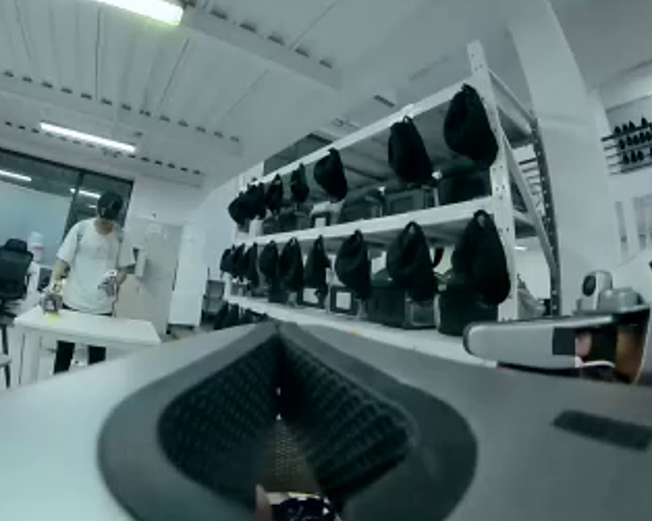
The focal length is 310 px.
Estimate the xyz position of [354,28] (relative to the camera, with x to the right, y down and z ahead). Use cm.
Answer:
(25.6, -159.4, 180.6)

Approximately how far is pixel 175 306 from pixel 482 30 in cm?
510.0

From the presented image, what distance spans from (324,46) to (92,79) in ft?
7.89

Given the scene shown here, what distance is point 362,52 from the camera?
2.09m

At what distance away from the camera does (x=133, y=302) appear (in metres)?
4.31

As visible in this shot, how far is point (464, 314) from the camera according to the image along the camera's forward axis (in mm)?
1088

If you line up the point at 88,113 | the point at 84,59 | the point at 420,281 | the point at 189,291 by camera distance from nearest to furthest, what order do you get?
the point at 420,281
the point at 84,59
the point at 88,113
the point at 189,291

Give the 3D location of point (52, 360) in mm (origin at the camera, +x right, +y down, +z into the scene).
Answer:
(-2565, 1160, 2448)

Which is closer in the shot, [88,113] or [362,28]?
[362,28]

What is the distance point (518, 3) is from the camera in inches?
46.09

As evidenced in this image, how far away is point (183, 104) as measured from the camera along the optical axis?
2.82m

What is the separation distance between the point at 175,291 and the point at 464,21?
497.3cm

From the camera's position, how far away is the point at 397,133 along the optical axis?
42.63 inches

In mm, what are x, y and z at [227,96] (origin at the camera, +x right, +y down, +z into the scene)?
(-958, -1603, 2686)

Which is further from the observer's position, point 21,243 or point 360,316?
point 21,243

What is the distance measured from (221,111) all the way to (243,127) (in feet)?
1.45

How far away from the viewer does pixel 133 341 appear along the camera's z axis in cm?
157.4

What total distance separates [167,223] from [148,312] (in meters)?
1.45

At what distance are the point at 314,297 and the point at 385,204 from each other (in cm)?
72.8

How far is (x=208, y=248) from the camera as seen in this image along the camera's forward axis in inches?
204.48

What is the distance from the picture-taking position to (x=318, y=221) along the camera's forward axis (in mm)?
1933

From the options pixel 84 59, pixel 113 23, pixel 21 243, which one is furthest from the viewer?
pixel 21 243
